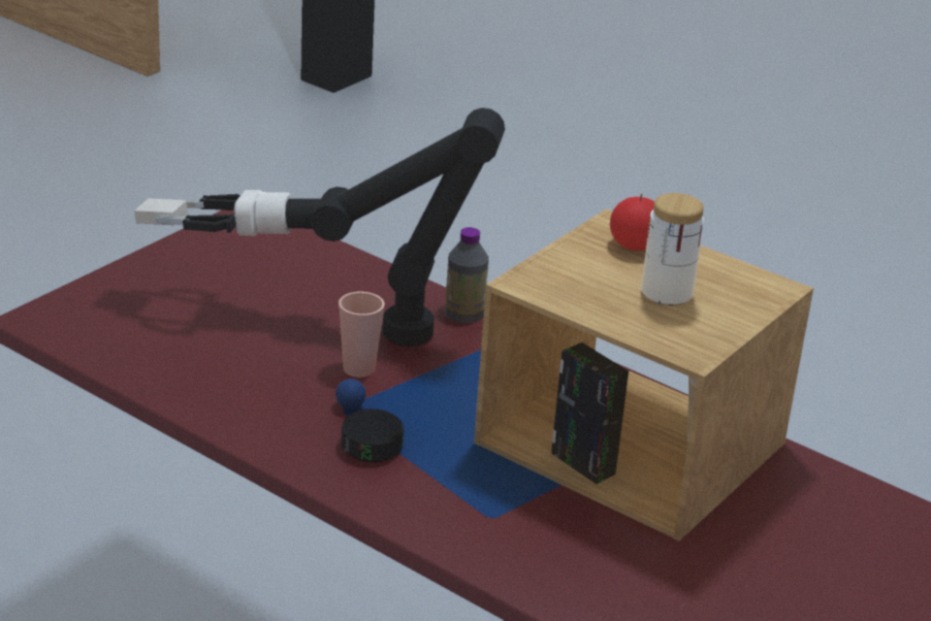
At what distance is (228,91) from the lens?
5.291 meters

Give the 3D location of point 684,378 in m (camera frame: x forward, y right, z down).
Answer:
(4.093, 0.499, 0.156)

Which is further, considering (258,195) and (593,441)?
(258,195)

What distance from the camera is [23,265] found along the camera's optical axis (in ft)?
14.268

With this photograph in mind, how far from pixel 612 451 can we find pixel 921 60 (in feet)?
12.512

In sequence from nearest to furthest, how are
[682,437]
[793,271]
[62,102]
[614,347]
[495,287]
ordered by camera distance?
[495,287] < [682,437] < [614,347] < [793,271] < [62,102]

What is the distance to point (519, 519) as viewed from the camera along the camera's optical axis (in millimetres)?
2333

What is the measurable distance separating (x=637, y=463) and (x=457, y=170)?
0.483 m

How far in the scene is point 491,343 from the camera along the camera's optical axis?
239.4 cm

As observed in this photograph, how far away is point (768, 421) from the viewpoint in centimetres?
243.2

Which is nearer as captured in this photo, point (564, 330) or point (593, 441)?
point (593, 441)

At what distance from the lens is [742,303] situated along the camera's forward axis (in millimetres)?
2345

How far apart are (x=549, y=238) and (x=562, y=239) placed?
2.171 metres

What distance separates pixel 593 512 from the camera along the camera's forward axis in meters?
2.356

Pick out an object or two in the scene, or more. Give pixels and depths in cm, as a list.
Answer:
- ball (350,394): 250.0 cm
- cup (360,332): 255.2 cm

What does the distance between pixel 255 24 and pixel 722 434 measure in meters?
3.743

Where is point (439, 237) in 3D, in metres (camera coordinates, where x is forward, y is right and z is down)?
(2.597, -0.037, -0.106)

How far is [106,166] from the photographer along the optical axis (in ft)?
15.838
